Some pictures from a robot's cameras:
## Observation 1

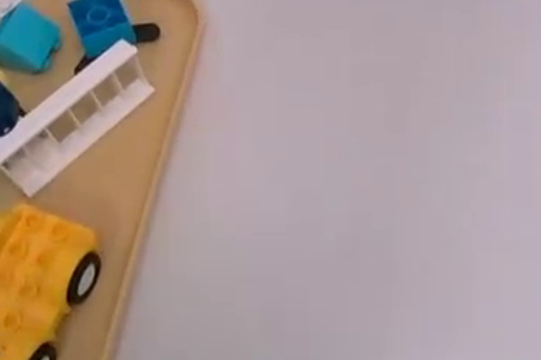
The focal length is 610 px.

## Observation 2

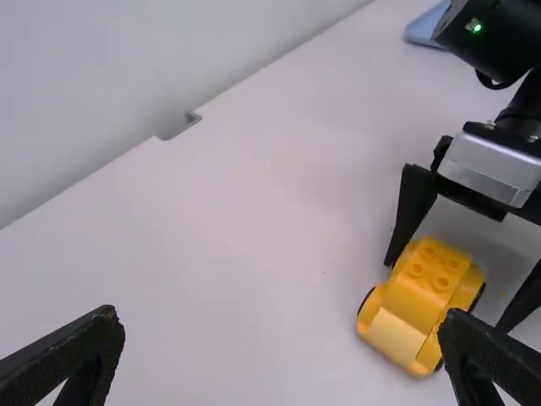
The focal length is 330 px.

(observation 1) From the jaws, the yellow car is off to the left as seen in the photo.
